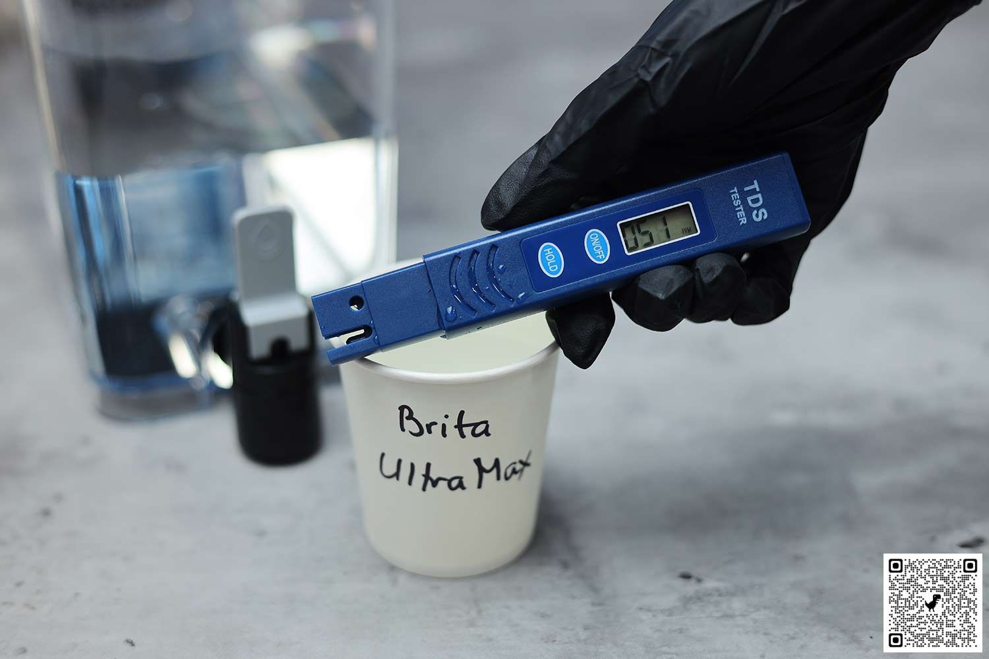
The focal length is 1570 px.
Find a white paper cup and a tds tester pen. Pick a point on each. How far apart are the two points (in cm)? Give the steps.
White paper cup: pixel (452, 447), depth ~ 47.6 cm
Tds tester pen: pixel (566, 260), depth ~ 45.3 cm
Gap in the image plane ~ 6.5 cm
Depth gap = 47.6 - 45.3 = 2.3 cm
Total distance = sqrt(gap in the image plane**2 + depth gap**2) = sqrt(6.5**2 + 2.3**2) = 6.9 cm
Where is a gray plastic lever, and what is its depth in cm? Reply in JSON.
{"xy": [269, 280], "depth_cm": 54.1}
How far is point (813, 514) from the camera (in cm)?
54.1
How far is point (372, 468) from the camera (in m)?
0.495
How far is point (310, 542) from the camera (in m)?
0.530
